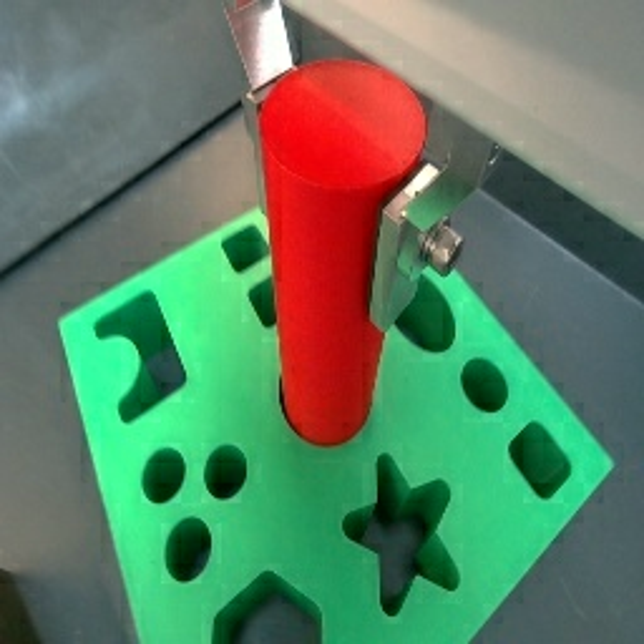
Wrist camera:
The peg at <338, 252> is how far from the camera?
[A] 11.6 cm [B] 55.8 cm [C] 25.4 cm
[A]
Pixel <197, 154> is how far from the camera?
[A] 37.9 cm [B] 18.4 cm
[A]
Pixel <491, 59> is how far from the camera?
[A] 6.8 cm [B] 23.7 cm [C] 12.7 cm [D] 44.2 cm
[A]
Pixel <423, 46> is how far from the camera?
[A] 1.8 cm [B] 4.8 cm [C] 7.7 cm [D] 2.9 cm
[C]
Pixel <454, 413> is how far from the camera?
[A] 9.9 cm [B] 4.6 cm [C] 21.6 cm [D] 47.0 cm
[C]
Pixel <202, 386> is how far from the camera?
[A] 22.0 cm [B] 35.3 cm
[A]
